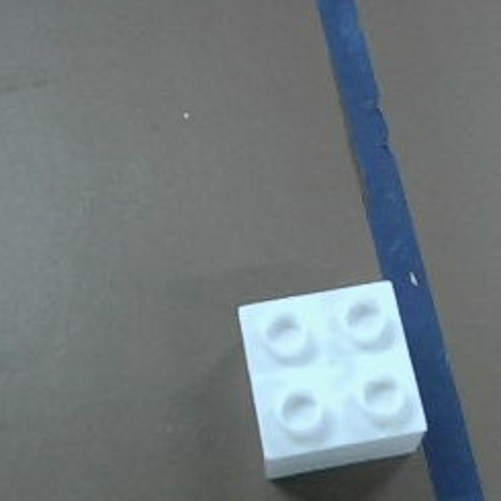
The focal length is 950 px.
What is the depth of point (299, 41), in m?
0.239
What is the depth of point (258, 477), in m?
0.197
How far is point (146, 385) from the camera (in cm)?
20.4
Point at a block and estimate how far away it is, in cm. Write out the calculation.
Position in the image: (336, 395)
Opposite edges: (318, 294), (348, 463)
Apparent size = sqrt((348 - 318)**2 + (463 - 294)**2) = 172 px
Real size ~ 3.4 cm
Distance from the camera = focal length * real size / apparent size = 950 * 3.4 / 172 = 18.8 cm
